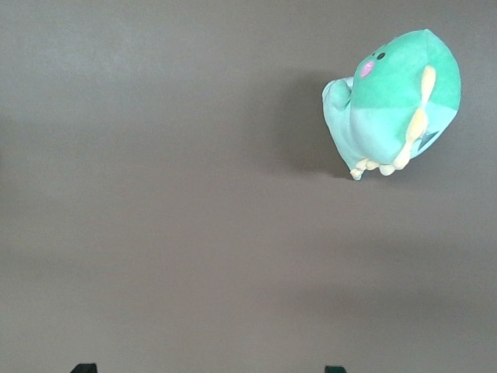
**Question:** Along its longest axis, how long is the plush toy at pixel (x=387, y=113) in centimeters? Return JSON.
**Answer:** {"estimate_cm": 16.8}

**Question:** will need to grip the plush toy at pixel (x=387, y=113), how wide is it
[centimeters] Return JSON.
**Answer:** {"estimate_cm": 11.0}

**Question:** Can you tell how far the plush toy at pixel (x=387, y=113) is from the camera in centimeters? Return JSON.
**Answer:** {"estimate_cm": 37.1}

